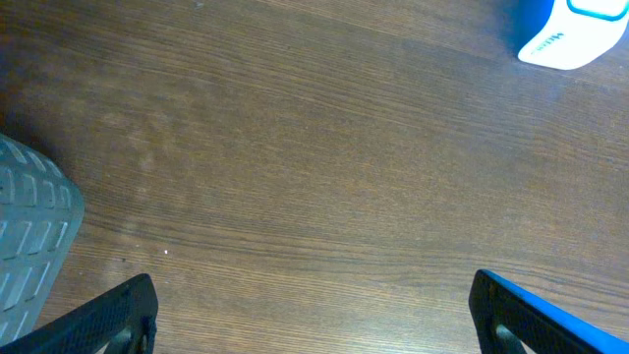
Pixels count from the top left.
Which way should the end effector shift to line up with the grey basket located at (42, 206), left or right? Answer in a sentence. From the hand's current position, the grey basket is to the left.
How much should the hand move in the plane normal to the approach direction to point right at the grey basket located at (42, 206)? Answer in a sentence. To center the grey basket located at (42, 206) on the tool axis, the gripper moves 183 mm to the left and 39 mm down.
